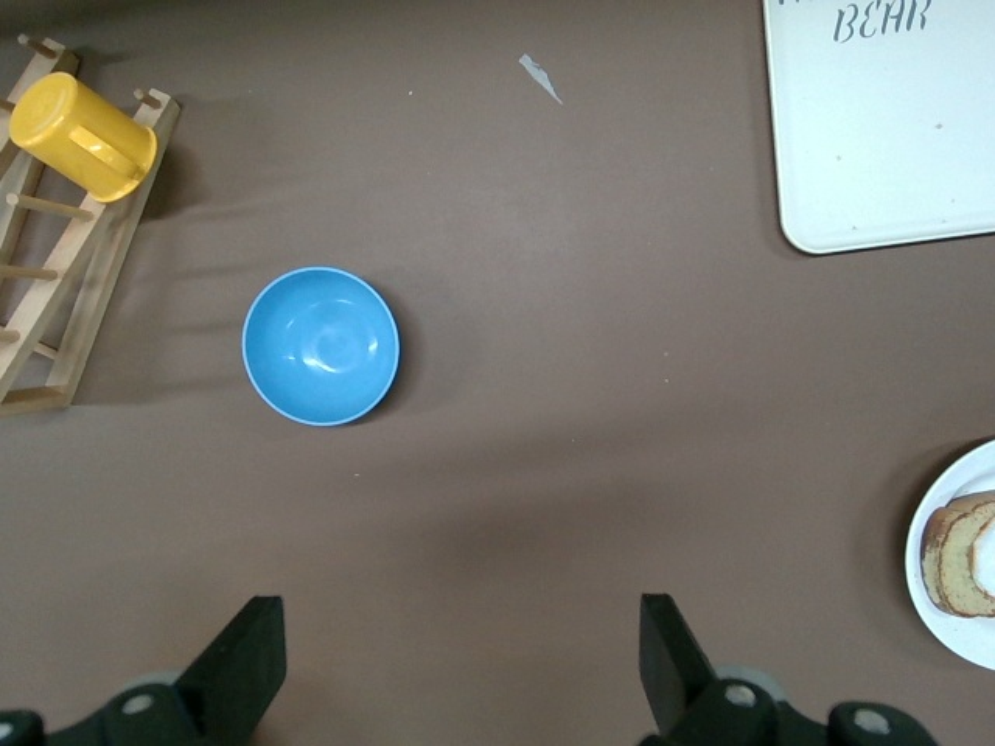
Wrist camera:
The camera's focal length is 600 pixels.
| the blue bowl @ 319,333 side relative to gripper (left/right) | left |
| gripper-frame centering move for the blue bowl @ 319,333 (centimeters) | left 16 and up 7 |
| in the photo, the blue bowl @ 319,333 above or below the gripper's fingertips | above |
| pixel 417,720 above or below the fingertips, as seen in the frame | below |
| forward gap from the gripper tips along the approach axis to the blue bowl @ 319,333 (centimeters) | 39 |
